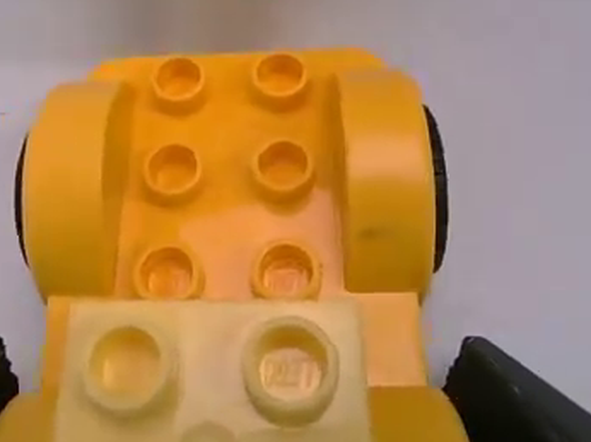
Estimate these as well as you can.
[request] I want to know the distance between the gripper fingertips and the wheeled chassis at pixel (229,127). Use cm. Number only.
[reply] 3.7
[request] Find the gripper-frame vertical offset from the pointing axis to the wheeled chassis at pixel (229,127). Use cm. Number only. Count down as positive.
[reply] -2.8
